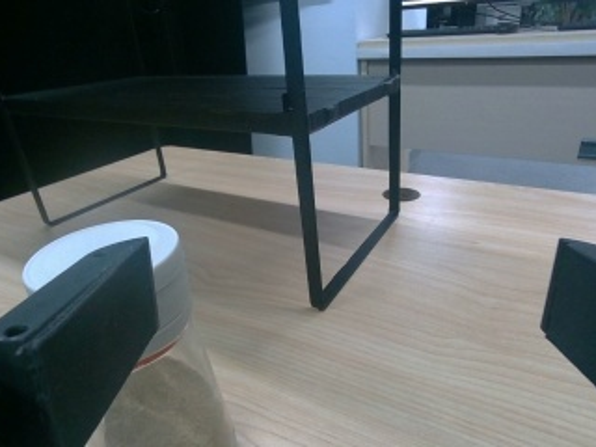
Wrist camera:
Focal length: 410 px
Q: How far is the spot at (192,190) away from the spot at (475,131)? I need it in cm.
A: 119.0
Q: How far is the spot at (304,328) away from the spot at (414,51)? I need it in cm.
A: 138.5
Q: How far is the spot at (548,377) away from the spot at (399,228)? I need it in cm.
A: 24.2
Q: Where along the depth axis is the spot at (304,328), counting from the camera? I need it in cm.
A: 33.1
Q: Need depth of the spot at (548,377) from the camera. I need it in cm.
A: 26.3
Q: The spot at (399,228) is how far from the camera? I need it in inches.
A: 18.9
